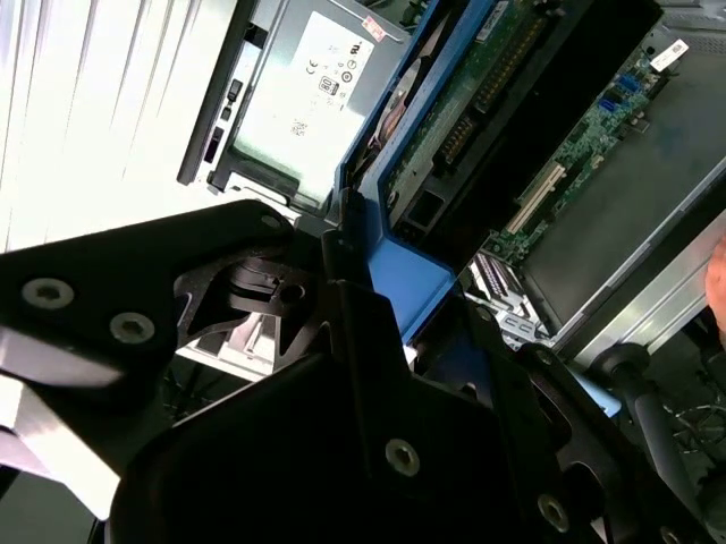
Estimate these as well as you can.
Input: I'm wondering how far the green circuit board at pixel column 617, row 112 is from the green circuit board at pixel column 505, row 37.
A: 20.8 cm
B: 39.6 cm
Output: B: 39.6 cm
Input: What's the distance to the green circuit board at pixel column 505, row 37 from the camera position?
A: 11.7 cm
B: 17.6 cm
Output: A: 11.7 cm
